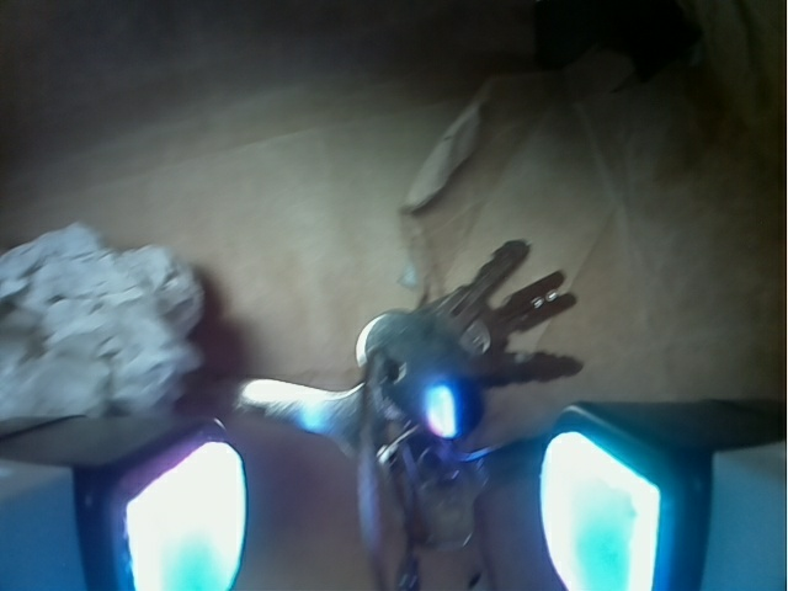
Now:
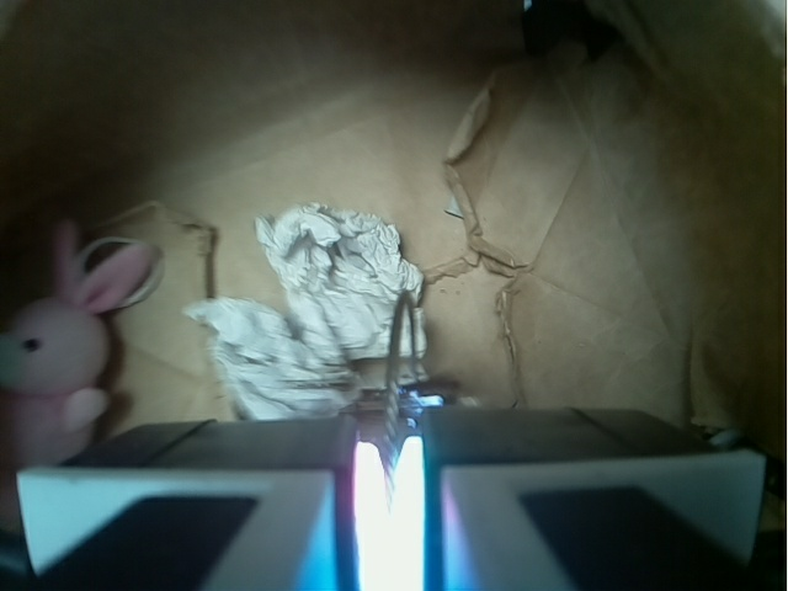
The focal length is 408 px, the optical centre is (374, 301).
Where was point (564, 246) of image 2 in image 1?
[568, 350]
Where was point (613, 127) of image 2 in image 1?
[654, 184]
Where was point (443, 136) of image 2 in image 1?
[406, 171]
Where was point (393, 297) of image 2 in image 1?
moved
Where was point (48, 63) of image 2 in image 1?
out of view
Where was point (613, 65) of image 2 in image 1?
[668, 94]
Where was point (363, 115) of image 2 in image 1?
[292, 124]
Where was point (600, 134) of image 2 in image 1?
[633, 192]
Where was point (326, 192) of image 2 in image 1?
[225, 233]
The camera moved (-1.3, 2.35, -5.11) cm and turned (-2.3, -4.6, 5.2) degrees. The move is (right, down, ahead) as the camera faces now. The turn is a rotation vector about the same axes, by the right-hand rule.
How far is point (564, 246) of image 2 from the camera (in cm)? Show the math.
Match in image 1: (568, 350)
Lens distortion: small
Corrected for the turn = (568, 350) rotated by (2.3, 4.6, -5.2) degrees = (612, 315)
Parallax in y = 315 − 246 = 69 px
Pixels from centre = 315 − 301 = 14 px
Depth = (focal length × move down − pixels from centre × move ahead) / parallax = (408 × 2.35 − 14 × (-5.11)) / 69 = (958.8 − (-71.54)) / 69 = 1030.34 / 69 = 14.9 cm
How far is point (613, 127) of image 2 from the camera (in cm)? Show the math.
Match in image 1: (654, 184)
Lens distortion: too large to triangulate
Depth ≈ 13.7 cm
